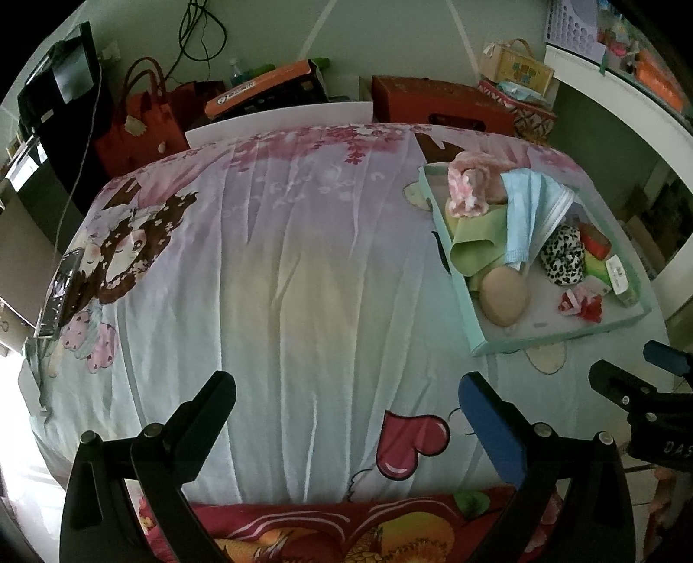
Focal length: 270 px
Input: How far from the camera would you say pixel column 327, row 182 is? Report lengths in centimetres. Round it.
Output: roughly 32 cm
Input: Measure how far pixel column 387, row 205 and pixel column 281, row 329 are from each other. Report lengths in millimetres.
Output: roughly 182 mm
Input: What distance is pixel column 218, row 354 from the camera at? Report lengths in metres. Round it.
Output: roughly 0.20 m
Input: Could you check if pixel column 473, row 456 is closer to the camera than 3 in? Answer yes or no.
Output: no
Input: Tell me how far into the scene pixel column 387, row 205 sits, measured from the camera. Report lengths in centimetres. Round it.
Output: roughly 29 cm
